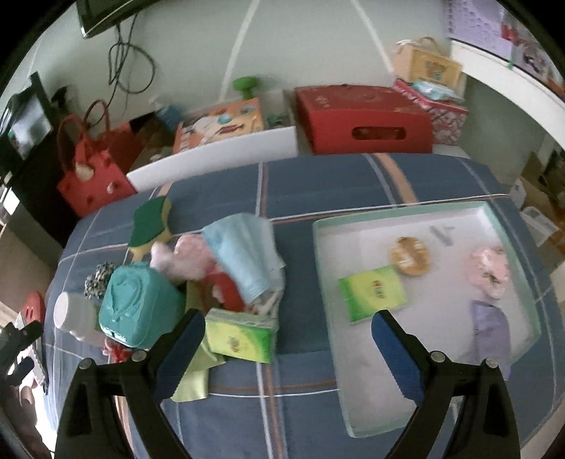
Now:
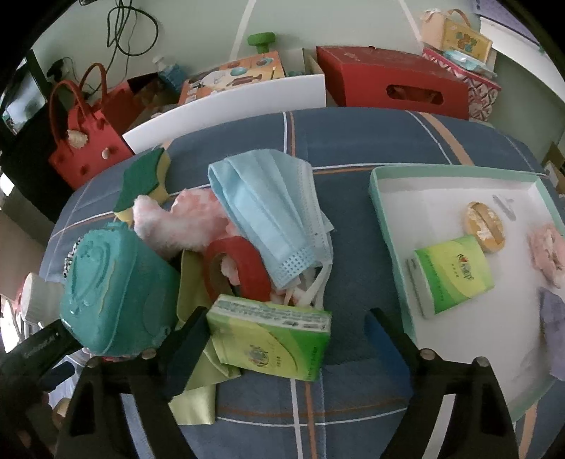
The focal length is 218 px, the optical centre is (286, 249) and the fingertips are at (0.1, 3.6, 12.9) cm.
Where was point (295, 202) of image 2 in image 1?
[258, 251]
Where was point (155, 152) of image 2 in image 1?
[159, 199]
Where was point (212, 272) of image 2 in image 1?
[207, 294]
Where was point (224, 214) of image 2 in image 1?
[213, 258]
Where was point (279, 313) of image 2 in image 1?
[244, 317]
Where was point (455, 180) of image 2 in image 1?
[390, 220]
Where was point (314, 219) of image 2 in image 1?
[271, 261]
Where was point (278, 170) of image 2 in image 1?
[247, 230]
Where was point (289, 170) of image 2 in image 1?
[255, 229]
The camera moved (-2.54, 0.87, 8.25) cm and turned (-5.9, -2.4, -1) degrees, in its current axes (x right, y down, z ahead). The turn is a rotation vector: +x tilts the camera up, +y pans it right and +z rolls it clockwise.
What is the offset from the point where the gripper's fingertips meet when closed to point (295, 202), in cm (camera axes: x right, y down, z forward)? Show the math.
Same point in image 1: (258, 251)
Lens distortion: small
With the camera's turn undone = (258, 251) rotated by (5.9, 2.4, 1) degrees = (267, 228)
Parallax in x = 267 - 295 = -28 px
Pixels from centre = 267 - 286 = -19 px
Depth = (focal length * move right - pixels from centre * move ahead) / parallax = (218 * (-2.54) - (-19) * 8.25) / (-28) = (-553.72 - (-156.75)) / (-28) = -396.97 / (-28) = 14.2 cm
Right of the camera = (x - centre x) * depth / focal length = (295 - 286) * 14.2 / 218 = 0.6 cm
Down from the camera = (y - centre y) * depth / focal length = (202 - 249) * 14.2 / 218 = -3.1 cm
From the fingertips = (right, down, depth) - fingertips = (0.6, -3.1, 14.2) - (0.1, 3.6, 12.9) = (0.5, -6.7, 1.3) cm
Between the fingers? no
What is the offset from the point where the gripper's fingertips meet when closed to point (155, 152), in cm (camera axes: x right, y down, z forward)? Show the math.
Same point in image 1: (159, 199)
Lens distortion: too large to triangulate
Depth by eye: about 22.9 cm
Right of the camera: about -17.3 cm
Down from the camera: about -12.8 cm
From the fingertips = (right, down, depth) - fingertips = (-17.3, -12.8, 22.9) - (0.1, 3.6, 12.9) = (-17.4, -16.4, 10.0) cm
Between the fingers? no
